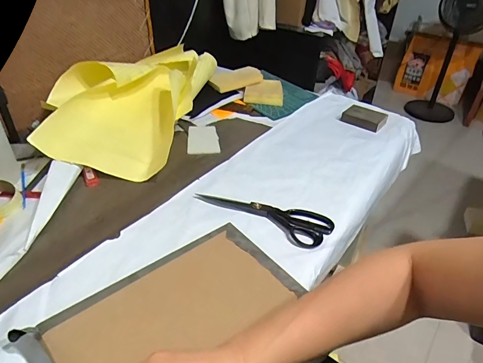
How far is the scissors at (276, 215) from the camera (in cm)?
62.8
